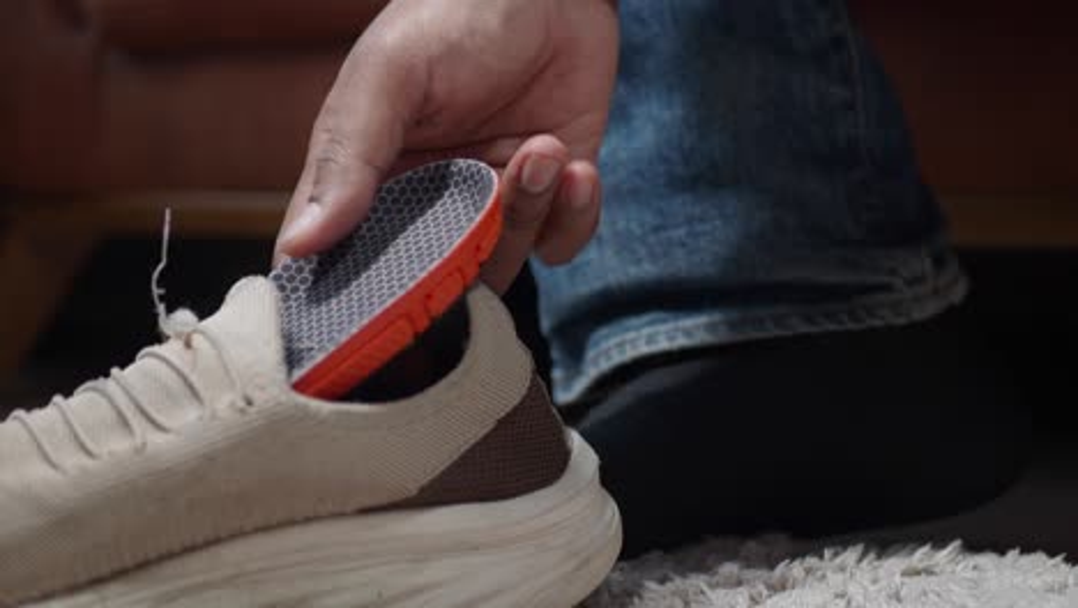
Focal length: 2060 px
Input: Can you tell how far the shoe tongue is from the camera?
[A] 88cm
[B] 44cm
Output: A
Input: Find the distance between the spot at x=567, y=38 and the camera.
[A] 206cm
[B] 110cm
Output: B
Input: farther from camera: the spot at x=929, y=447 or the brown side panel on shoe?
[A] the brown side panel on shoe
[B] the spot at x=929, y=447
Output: B
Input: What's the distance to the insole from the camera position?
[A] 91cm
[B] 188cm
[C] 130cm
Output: A
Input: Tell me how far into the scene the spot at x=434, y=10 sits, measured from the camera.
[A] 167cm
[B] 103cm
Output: B
